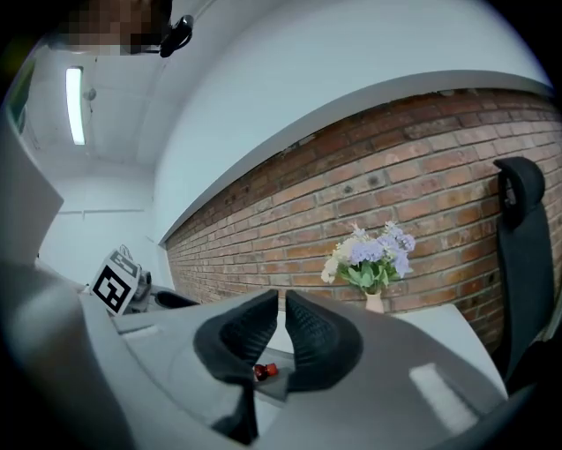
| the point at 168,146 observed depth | 139.1 cm |
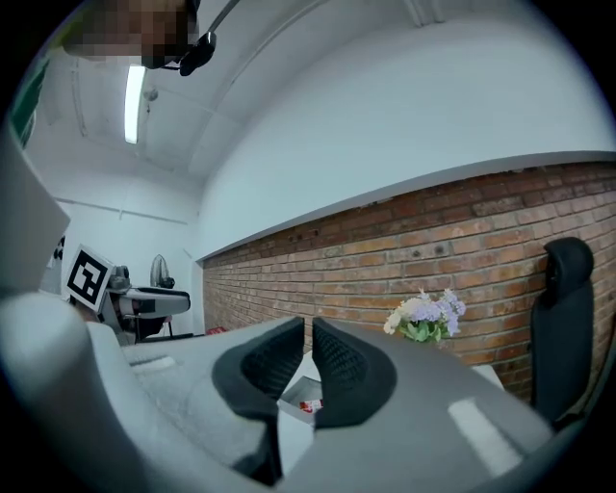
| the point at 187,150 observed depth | 181.9 cm |
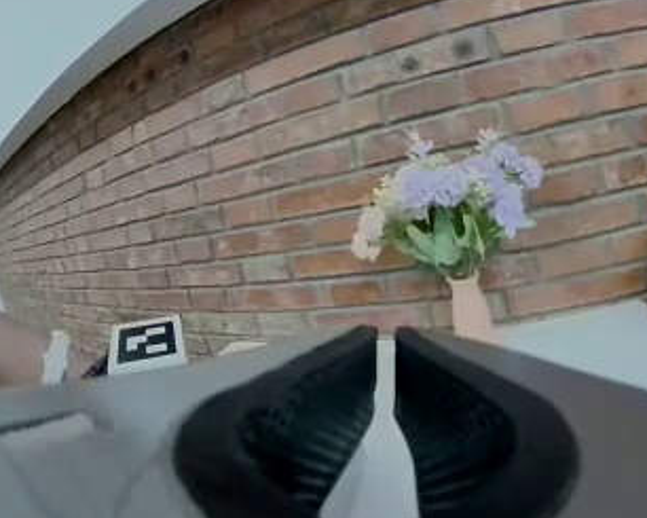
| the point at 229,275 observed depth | 70.4 cm |
